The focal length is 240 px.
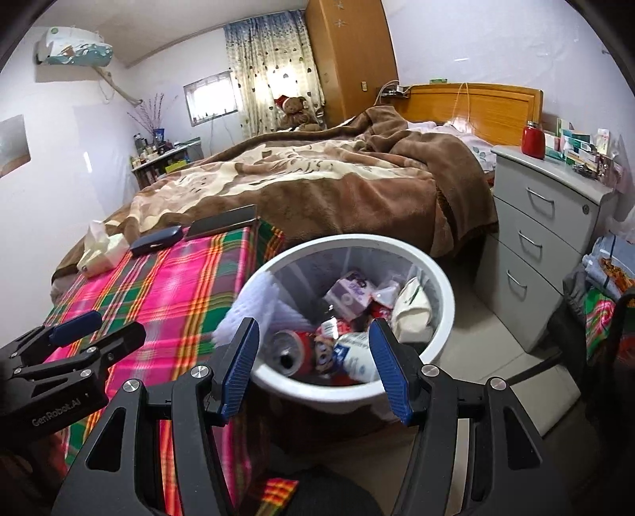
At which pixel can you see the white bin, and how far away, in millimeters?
[444,293], 225 millimeters

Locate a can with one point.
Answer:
[289, 351]

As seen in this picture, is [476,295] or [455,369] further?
[476,295]

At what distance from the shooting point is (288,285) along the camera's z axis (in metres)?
0.35

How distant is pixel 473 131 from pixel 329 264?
1183 mm

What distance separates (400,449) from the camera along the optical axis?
45.0cm

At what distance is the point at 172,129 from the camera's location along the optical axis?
217.7 centimetres

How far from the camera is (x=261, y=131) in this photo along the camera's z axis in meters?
2.37

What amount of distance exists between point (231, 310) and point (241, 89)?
2693mm

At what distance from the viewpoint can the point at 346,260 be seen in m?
0.36

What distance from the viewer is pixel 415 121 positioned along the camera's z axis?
1.39 metres

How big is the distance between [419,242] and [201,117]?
8.904 feet

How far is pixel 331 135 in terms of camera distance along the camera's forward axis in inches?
56.16

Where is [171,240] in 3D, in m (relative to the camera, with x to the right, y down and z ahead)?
(-0.292, -0.049, 0.452)

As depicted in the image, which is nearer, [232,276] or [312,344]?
[312,344]

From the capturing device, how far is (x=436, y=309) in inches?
9.39

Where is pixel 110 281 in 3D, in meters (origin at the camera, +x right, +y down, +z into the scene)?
(-0.437, 0.038, 0.398)

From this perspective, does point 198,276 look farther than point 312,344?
Yes

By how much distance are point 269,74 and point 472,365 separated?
2.90m
